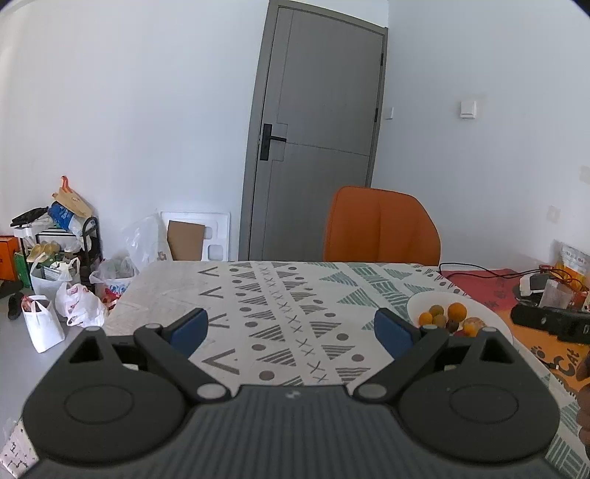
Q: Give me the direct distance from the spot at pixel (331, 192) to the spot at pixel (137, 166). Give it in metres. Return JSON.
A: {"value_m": 1.29}
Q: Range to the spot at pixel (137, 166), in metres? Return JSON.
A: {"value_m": 1.46}
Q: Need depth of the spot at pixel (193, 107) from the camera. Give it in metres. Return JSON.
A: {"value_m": 1.43}
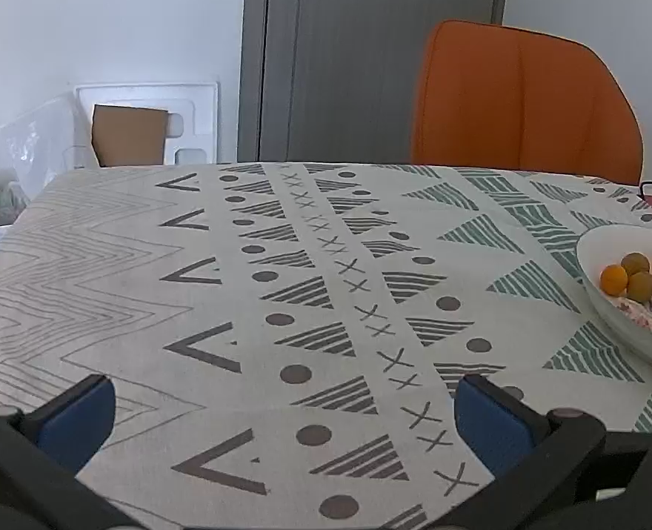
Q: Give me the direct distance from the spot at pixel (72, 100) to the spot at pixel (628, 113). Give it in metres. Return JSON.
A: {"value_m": 1.48}
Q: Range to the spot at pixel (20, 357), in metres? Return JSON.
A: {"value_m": 0.29}
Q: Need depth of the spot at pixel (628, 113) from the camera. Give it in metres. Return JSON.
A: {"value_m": 0.87}
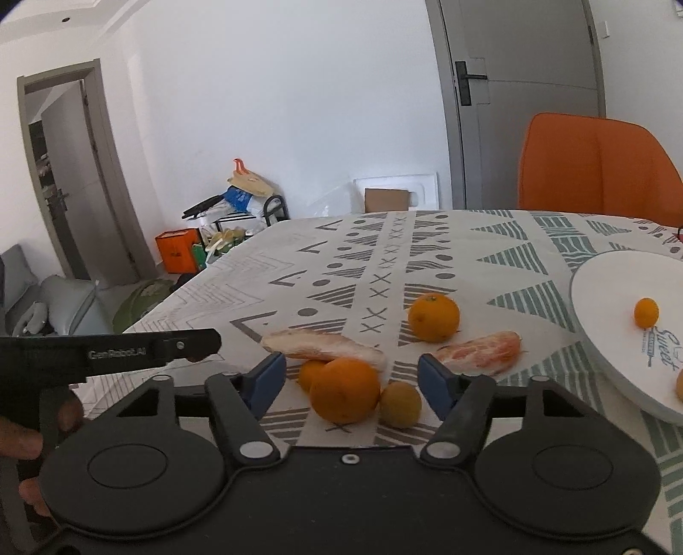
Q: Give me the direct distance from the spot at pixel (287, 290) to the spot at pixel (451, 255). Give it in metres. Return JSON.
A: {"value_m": 0.18}
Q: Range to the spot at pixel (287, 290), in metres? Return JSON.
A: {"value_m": 0.34}
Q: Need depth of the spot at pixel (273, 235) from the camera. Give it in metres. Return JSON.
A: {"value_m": 0.52}
